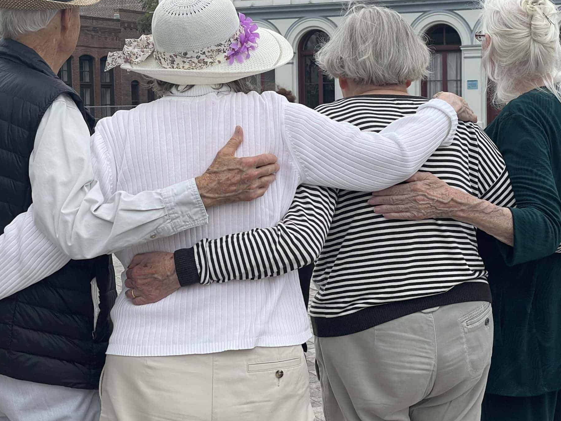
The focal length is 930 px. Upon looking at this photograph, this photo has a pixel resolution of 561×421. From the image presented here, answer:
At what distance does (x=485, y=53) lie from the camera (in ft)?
9.44

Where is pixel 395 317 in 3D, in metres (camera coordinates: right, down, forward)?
(0.30, 0.28, 2.43)

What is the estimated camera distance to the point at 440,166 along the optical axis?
2.53 meters

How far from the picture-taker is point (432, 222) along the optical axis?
2489 mm

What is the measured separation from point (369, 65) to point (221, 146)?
0.53 metres

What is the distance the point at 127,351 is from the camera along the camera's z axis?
2269 mm

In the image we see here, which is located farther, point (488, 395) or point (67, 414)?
point (488, 395)

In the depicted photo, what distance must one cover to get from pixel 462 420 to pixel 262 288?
735 mm

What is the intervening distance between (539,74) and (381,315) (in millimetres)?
930

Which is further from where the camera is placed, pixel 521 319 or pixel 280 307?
pixel 521 319

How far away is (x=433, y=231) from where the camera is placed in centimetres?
249

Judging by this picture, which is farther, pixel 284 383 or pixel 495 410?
pixel 495 410

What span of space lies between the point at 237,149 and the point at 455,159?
656 millimetres

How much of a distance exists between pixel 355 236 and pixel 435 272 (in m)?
0.23

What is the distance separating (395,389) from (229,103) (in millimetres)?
866

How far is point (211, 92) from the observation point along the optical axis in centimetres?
231

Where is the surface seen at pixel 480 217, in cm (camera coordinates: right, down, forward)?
(55, 2, 254)

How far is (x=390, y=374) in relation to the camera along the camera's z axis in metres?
2.44

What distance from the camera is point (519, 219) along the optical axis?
259 cm

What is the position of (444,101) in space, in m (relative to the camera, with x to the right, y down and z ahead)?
(0.44, -0.29, 2.48)

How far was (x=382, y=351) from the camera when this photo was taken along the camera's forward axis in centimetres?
244
